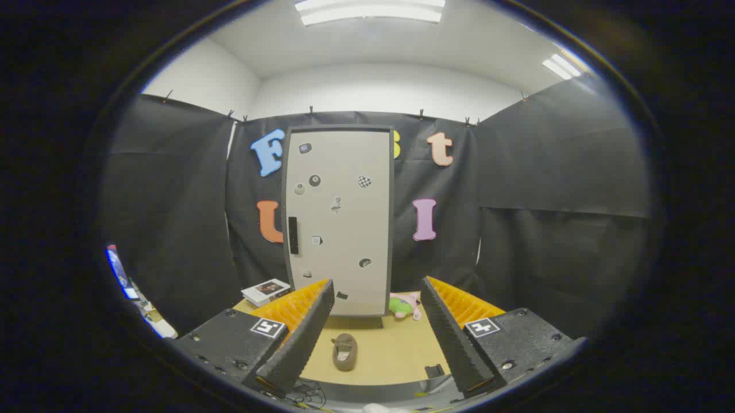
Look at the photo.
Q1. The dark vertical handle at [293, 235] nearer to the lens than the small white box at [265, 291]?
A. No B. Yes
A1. B.

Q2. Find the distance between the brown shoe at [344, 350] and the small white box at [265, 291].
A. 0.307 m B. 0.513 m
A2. B.

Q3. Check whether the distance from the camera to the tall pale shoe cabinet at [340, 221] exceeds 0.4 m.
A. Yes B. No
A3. A.

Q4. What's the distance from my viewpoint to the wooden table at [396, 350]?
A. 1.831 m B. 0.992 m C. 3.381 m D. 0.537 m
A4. D.

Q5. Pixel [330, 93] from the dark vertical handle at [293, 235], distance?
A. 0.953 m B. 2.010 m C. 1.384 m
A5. C.

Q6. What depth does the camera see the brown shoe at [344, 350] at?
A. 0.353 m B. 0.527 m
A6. B.

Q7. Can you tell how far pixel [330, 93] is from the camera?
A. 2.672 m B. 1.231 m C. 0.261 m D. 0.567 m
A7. B.

